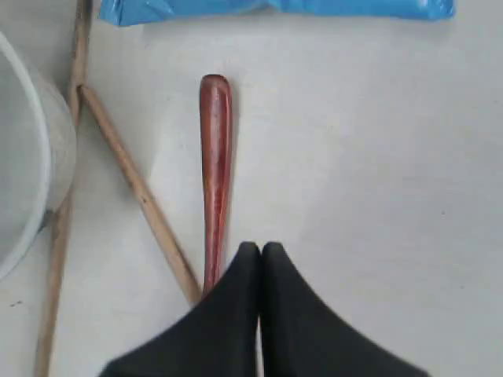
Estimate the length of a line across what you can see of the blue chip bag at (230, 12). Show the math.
Actual size ≈ 13.5 cm
Endpoints: (100, 12), (453, 12)
Apparent size = 453 - 100 = 353 px
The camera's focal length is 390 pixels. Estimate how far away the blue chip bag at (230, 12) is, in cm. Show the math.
Depth = focal length × actual size / apparent size = 390 × 13.5 / 353 = 14.9 cm
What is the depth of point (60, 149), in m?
0.150
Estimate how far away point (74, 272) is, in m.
0.209
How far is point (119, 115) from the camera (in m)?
0.191
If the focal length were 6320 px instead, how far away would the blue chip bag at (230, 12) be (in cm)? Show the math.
Depth = focal length × actual size / apparent size = 6320 × 13.5 / 353 = 241.7 cm
